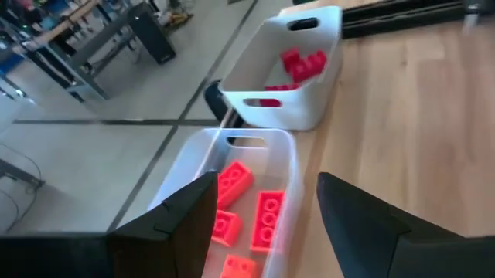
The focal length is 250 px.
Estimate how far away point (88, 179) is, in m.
2.003
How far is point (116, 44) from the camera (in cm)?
335.5
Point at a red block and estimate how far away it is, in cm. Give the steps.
Pixel: (271, 198)
Opposite edges: (261, 251), (272, 191)
Apparent size = sqrt((272 - 261)^2 + (251 - 191)^2) = 61 px
Actual size: about 6.3 cm
Distance from the camera = focal length * actual size / apparent size = 250 * 6.3 / 61 = 25.8 cm
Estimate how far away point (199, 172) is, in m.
0.331
